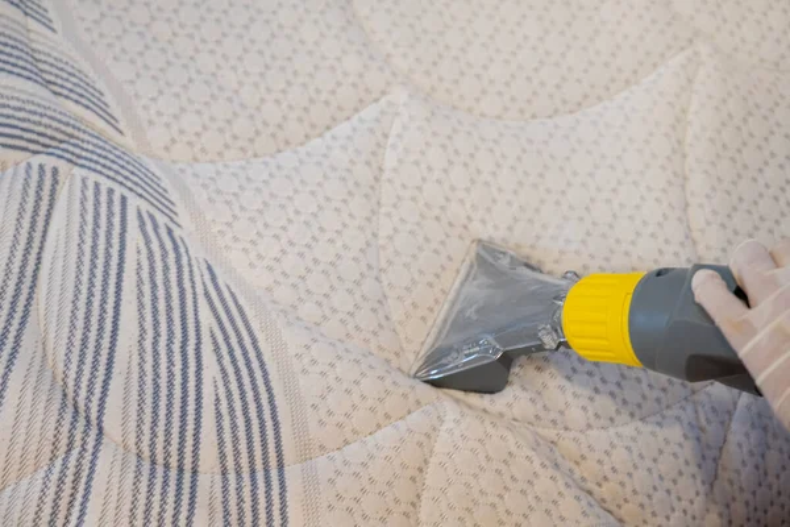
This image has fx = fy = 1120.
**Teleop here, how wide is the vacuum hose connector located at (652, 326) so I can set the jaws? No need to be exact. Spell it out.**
five centimetres

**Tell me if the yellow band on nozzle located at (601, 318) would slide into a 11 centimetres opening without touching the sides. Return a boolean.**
true

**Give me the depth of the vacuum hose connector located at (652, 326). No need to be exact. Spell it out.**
fifty-eight centimetres

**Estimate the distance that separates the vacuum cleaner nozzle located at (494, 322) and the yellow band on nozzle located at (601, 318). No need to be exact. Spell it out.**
eight centimetres

